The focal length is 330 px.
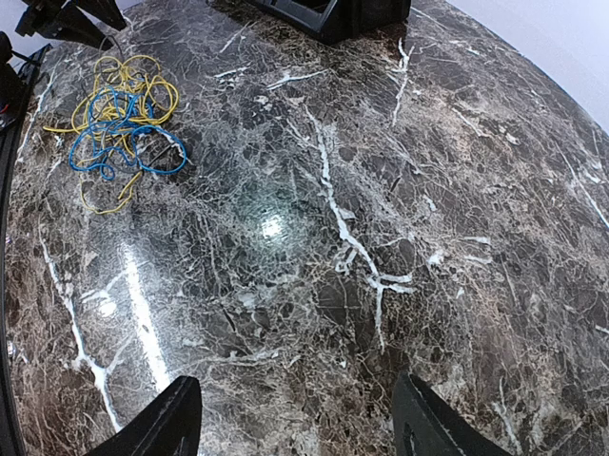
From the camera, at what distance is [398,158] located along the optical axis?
26.5 centimetres

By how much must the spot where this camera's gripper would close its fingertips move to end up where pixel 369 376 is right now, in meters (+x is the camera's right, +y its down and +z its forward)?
(0.047, 0.042, 0.096)

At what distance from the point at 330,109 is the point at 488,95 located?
0.599 feet

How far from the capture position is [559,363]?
17.3cm

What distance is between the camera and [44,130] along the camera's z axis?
34.4 centimetres

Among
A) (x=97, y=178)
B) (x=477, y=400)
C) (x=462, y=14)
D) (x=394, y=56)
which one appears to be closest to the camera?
(x=477, y=400)

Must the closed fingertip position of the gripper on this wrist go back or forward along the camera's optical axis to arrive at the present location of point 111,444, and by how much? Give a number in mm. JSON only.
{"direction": "back", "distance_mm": 40}

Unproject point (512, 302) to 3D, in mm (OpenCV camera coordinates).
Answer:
(159, 54, 199)

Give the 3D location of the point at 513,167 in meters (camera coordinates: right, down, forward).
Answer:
(0.201, -0.057, 0.252)

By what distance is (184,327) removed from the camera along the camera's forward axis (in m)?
0.214

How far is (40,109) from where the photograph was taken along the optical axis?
37.3 centimetres

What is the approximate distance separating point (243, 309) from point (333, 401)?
0.086 metres

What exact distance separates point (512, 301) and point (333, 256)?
0.140 m

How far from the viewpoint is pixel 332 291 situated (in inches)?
8.59

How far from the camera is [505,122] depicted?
278 millimetres

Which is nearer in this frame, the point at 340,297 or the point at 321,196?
the point at 340,297

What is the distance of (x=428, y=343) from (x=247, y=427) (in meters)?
0.129

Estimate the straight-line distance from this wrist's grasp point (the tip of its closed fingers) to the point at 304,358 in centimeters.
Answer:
11.0

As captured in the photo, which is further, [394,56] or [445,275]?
[394,56]

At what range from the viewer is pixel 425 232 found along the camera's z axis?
23.2cm

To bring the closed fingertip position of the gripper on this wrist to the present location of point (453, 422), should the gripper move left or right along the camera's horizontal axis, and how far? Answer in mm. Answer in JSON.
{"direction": "right", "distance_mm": 37}

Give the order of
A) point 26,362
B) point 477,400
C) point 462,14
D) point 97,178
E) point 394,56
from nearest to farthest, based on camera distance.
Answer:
point 477,400 → point 26,362 → point 97,178 → point 394,56 → point 462,14

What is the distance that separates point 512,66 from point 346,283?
0.364 m

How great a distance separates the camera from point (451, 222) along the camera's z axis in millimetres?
233

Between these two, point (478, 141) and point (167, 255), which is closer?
point (167, 255)

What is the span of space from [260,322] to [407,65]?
1.029 feet

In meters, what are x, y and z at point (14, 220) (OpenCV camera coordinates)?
(-0.321, -0.009, 0.277)
